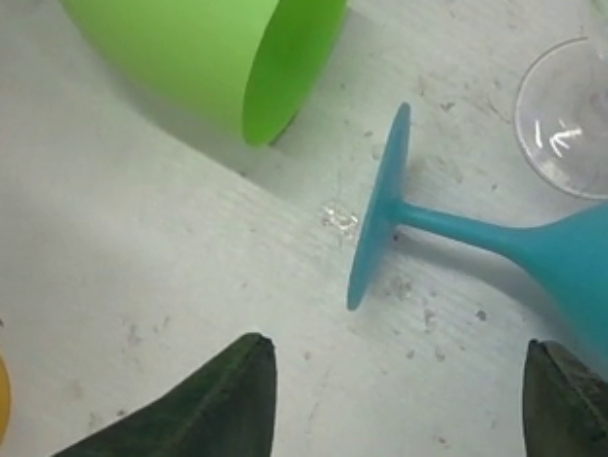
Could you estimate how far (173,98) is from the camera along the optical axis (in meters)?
0.304

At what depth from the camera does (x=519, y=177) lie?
13.14 inches

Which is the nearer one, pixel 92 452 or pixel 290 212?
pixel 92 452

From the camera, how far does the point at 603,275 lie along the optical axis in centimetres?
26.7

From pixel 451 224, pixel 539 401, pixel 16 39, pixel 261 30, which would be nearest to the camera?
pixel 539 401

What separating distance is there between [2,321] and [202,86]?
0.424 ft

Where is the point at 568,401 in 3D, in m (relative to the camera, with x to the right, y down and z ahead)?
(0.034, 0.022, 0.106)

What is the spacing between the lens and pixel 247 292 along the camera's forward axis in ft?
1.100

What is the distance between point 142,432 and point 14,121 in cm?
28.3

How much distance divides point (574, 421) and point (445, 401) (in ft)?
0.740

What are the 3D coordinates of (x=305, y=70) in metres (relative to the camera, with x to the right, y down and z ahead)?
(0.002, -0.063, 0.342)

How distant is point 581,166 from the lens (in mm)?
331

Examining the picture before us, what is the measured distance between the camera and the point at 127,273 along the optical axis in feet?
1.120

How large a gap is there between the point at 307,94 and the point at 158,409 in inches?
9.82

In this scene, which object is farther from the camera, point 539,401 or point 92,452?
point 539,401

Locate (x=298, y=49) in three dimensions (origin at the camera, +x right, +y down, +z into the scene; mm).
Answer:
(-1, -70, 335)

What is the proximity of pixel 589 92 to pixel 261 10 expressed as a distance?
14.7 cm

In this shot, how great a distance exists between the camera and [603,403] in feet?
0.346

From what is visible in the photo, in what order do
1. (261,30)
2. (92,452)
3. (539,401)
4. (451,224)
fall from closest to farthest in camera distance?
(92,452)
(539,401)
(261,30)
(451,224)

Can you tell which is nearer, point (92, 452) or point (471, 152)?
point (92, 452)

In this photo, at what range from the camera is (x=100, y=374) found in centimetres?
33.5

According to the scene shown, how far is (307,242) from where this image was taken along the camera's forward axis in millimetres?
337

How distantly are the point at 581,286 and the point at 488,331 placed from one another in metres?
0.058
